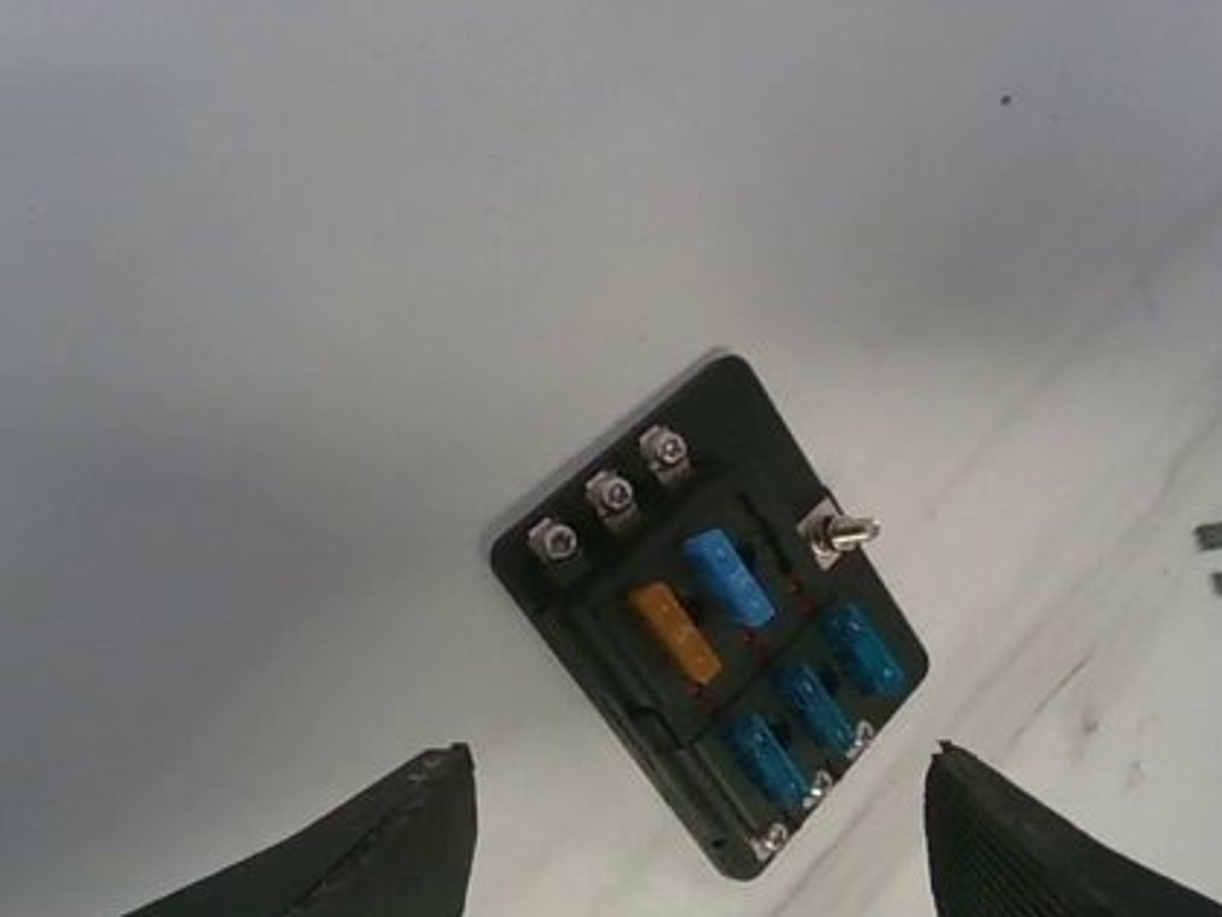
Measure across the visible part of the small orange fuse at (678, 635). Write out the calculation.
Physical size: about 2.0 cm
Edge pixels: (643, 587), (710, 679)
Size in pixels = sqrt((710 - 643)^2 + (679 - 587)^2) = 114 px
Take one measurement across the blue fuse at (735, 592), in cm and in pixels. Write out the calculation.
Physical size: about 2.0 cm
Edge pixels: (698, 536), (759, 628)
Size in pixels = sqrt((759 - 698)^2 + (628 - 536)^2) = 110 px
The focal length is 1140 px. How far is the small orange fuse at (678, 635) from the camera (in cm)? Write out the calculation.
Distance = focal length * physical size / size in pixels = 1140 * 2.0 / 114 = 20.0 cm
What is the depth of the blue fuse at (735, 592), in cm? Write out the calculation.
Distance = focal length * physical size / size in pixels = 1140 * 2.0 / 110 = 20.7 cm
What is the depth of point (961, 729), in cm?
27.0
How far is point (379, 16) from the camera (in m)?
0.20
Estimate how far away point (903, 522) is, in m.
0.26
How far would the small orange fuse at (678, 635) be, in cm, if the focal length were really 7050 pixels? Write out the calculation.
Distance = focal length * physical size / size in pixels = 7050 * 2.0 / 114 = 123.7 cm
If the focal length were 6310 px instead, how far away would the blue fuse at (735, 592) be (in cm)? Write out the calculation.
Distance = focal length * physical size / size in pixels = 6310 * 2.0 / 110 = 114.7 cm
